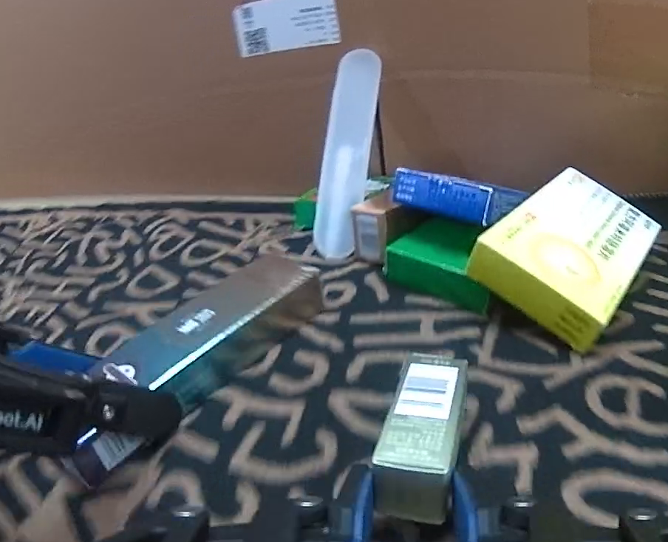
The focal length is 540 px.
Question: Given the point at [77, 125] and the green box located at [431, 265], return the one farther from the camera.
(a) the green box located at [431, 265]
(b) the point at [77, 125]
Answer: (b)

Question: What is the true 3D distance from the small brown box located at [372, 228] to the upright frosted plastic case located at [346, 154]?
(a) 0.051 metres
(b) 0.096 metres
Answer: (a)

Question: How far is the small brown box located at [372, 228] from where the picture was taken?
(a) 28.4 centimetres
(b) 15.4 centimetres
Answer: (a)

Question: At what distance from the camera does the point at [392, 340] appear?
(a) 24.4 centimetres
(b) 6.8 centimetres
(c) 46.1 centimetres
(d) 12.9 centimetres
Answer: (a)

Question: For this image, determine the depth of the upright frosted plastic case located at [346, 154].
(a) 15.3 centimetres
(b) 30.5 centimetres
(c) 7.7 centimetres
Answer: (b)

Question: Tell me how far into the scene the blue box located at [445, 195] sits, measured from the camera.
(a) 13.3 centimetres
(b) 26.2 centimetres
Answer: (b)

